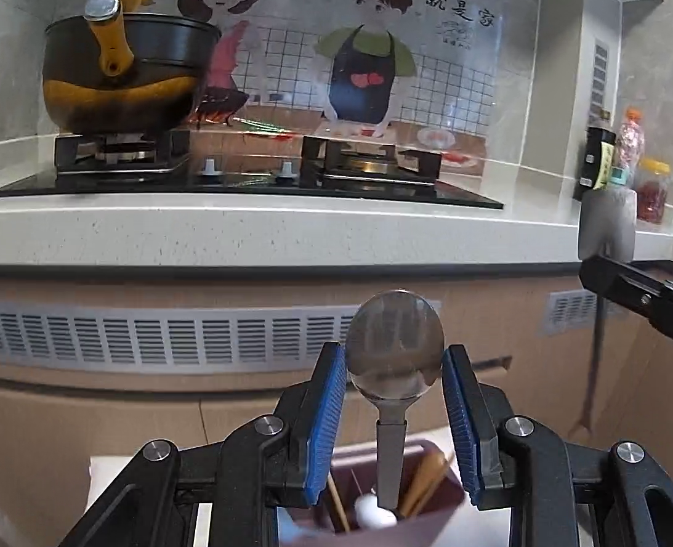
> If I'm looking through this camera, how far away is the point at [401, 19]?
774 mm
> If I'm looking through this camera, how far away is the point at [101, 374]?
350 mm
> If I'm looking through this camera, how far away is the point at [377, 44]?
790 mm
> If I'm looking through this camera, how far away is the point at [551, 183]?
888 mm
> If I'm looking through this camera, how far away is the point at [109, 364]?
349 mm
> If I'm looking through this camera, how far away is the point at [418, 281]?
409 mm
